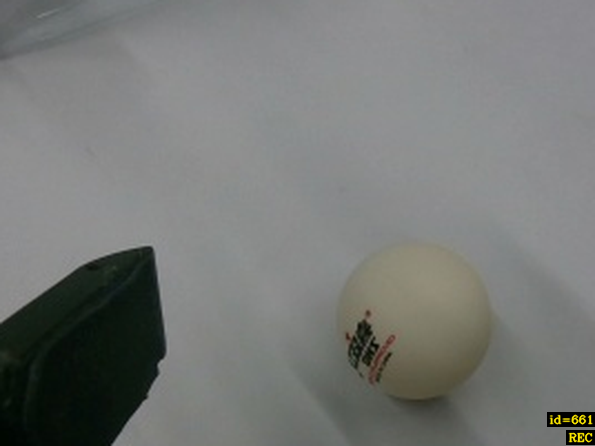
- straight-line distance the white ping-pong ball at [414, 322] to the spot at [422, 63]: 13.7 centimeters.
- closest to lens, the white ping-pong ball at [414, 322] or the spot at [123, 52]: The white ping-pong ball at [414, 322].
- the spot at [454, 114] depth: 18.7 centimeters.
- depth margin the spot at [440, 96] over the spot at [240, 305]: 4.5 centimeters.
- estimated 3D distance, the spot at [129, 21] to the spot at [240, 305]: 14.5 centimeters.
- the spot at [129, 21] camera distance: 22.0 centimeters.
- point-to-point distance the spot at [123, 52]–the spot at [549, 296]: 18.9 centimeters.
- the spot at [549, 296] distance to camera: 14.5 centimeters.
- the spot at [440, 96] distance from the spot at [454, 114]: 1.0 centimeters.
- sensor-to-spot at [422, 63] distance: 20.3 centimeters.
